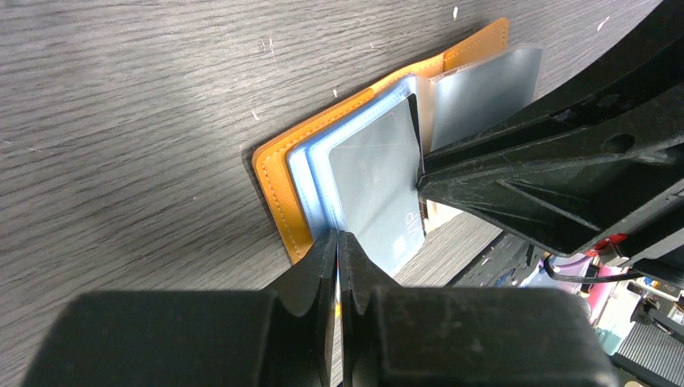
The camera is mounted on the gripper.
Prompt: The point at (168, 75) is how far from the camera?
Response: Its depth is about 9.4 cm.

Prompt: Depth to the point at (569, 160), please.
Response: Approximately 13.1 cm.

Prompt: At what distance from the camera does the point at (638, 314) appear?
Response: 117.9 cm or so.

